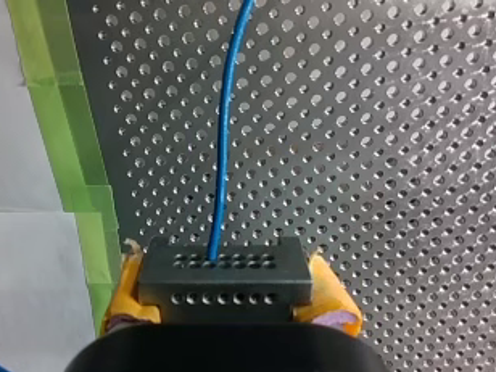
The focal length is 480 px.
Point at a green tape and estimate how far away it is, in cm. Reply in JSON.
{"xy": [73, 161], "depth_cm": 44.7}
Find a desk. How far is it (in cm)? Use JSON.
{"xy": [437, 161], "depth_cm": 41.6}
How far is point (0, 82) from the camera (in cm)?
42.4
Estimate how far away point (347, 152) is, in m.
0.420
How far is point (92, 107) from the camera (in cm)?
42.4
